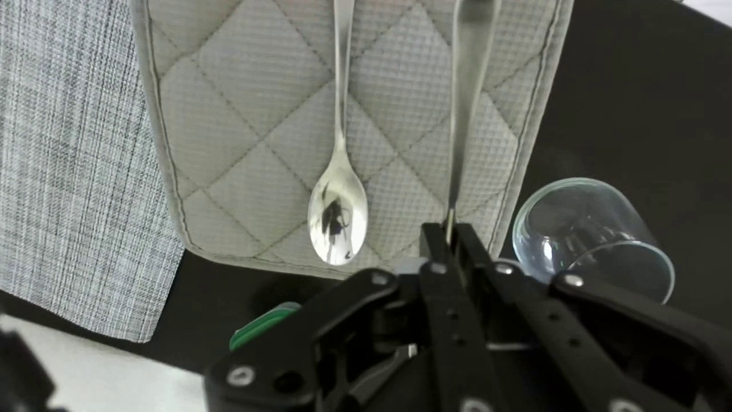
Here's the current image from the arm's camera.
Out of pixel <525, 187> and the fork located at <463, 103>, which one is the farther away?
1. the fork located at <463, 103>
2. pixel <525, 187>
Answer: 2
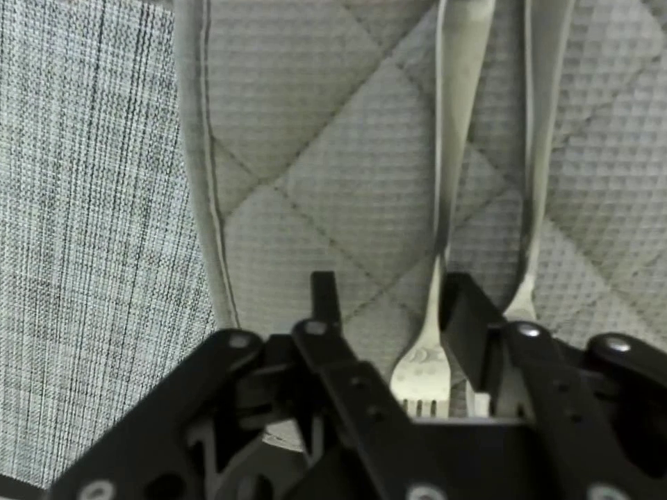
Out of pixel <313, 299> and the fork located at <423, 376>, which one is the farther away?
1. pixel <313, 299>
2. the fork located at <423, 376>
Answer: 2
